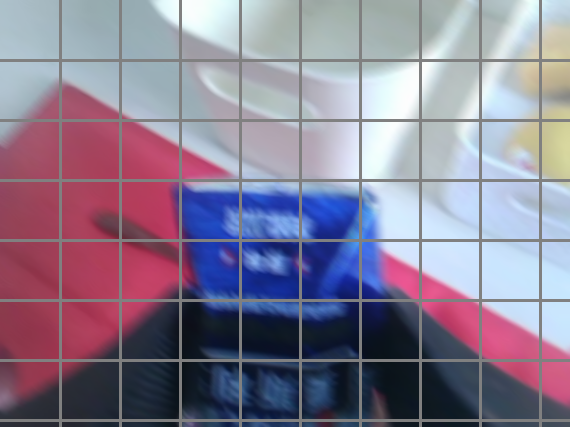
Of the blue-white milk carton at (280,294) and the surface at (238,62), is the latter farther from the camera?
Yep.
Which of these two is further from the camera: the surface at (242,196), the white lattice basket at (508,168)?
white lattice basket at (508,168)
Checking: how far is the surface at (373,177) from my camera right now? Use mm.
320
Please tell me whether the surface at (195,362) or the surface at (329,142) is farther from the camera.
surface at (329,142)
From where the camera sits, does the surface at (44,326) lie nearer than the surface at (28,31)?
Yep.
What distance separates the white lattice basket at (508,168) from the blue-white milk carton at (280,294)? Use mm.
197
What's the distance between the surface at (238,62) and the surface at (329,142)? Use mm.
74
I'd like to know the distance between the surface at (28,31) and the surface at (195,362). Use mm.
478
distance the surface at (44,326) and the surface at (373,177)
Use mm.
258
